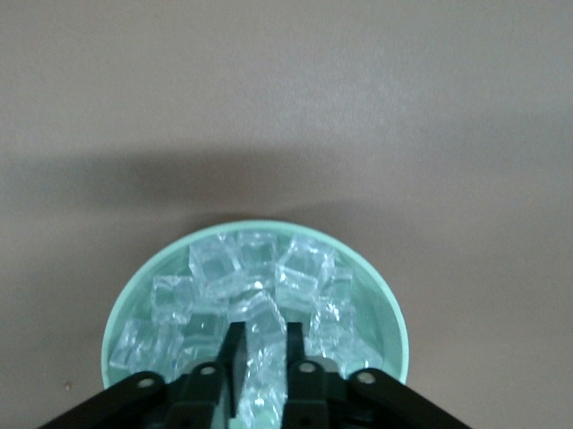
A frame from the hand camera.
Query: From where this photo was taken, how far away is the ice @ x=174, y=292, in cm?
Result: 15.7 centimetres
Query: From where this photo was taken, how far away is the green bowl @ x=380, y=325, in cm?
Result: 15.9 centimetres
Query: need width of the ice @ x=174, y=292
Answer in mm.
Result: 19 millimetres
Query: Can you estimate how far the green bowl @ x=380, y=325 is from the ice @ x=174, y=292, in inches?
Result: 3.8 inches
